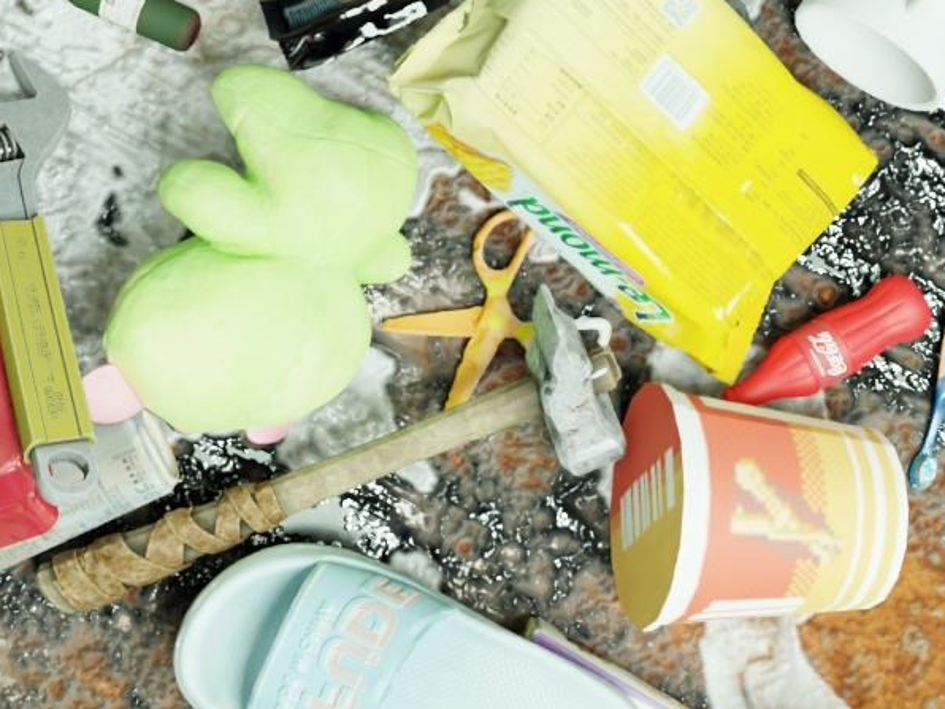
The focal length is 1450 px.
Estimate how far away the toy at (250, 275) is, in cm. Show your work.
Opposite edges: (302, 80), (175, 431)
Physical size across the line of sight ≈ 18.7 cm
Size in pixels = sqrt((302 - 175)^2 + (431 - 80)^2) = 373 px
Depth = focal length * physical size / size in pixels = 1450 * 18.7 / 373 = 72.7 cm
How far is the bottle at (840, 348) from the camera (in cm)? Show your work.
Opposite edges: (726, 400), (919, 288)
Physical size across the line of sight ≈ 12.1 cm
Size in pixels = sqrt((919 - 726)^2 + (400 - 288)^2) = 223 px
Depth = focal length * physical size / size in pixels = 1450 * 12.1 / 223 = 78.7 cm
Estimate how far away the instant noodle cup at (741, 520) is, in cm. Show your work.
Opposite edges: (610, 505), (908, 505)
Physical size across the line of sight ≈ 15.4 cm
Size in pixels = 908 - 610 = 298 px
Depth = focal length * physical size / size in pixels = 1450 * 15.4 / 298 = 74.9 cm
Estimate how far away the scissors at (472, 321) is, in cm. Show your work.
Opposite edges: (389, 332), (511, 213)
Physical size across the line of sight ≈ 9.3 cm
Size in pixels = sqrt((511 - 389)^2 + (332 - 213)^2) = 170 px
Depth = focal length * physical size / size in pixels = 1450 * 9.3 / 170 = 79.3 cm
